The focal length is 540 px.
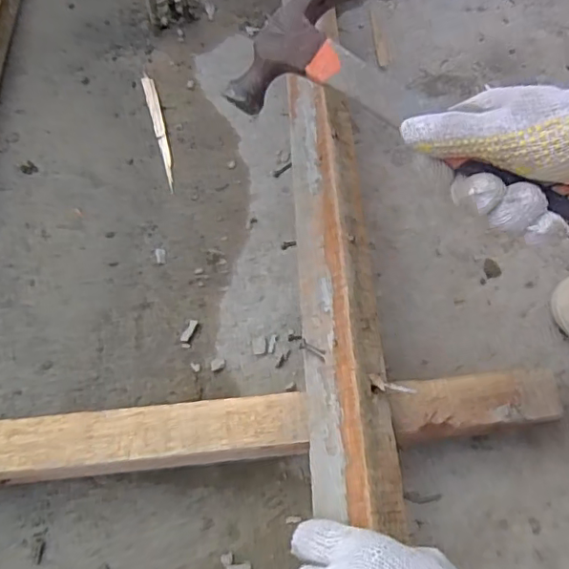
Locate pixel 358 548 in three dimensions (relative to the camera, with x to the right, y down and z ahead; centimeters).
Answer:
(4.5, 14.8, 33.6)

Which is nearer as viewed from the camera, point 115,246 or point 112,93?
point 115,246

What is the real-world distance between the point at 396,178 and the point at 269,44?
0.29 metres

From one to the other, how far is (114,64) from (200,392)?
1.456ft

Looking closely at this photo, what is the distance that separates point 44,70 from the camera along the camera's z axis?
68.6 centimetres

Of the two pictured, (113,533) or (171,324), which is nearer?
(113,533)

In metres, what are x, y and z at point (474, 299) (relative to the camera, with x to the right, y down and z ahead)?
(0.194, 0.011, 0.542)

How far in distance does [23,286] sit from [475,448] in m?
0.46

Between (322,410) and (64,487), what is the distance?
0.784ft

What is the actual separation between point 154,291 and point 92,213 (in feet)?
0.40

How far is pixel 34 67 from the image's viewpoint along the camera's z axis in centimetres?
69.0

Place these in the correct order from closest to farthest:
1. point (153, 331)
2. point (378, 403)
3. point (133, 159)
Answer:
point (378, 403) < point (153, 331) < point (133, 159)

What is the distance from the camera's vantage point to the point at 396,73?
66.5 cm

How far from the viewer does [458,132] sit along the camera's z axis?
0.30 meters

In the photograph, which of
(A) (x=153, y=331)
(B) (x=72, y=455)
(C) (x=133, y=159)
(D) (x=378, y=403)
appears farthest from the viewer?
(C) (x=133, y=159)

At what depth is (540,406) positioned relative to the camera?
44.9cm

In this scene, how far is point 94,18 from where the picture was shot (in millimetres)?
729

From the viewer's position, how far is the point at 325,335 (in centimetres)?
42.8

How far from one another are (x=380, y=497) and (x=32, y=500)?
29.7 cm

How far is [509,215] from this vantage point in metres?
0.30

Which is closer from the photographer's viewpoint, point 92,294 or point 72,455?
point 72,455

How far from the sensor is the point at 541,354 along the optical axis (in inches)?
20.57

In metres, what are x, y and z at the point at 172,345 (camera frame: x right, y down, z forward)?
(-0.103, 0.051, 0.537)
